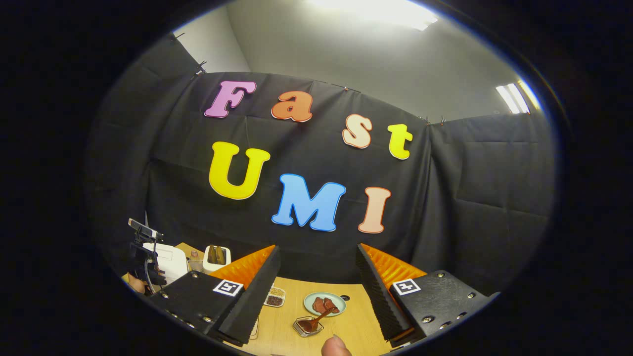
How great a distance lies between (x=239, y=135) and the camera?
0.739m

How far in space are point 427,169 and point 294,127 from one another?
932mm

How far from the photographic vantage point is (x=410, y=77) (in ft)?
5.057

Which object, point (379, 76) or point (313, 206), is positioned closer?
point (313, 206)

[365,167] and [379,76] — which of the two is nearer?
[365,167]

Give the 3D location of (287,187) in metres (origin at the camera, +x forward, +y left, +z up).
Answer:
(0.795, 0.154, -0.035)

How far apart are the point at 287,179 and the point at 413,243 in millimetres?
893

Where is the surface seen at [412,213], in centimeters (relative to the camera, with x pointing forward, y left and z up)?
(90.8, -63.1, -24.5)

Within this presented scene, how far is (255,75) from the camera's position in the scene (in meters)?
0.743

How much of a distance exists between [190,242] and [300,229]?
0.724 m

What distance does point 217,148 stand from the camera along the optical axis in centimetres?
70.2

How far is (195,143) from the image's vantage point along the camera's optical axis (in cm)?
66.3

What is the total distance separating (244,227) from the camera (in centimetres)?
76.1

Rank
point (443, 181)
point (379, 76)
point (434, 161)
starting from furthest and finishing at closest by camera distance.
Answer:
point (379, 76) → point (434, 161) → point (443, 181)

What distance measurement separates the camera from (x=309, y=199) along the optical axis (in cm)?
80.9

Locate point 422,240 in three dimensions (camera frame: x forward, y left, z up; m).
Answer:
(0.741, -0.629, -0.402)

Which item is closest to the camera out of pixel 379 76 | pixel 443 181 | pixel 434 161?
pixel 443 181

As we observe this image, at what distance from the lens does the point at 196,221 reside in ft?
2.265

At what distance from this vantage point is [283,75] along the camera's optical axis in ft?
2.606

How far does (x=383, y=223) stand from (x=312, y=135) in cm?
70.9

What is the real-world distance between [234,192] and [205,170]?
214mm

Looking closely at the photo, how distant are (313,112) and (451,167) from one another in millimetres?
915
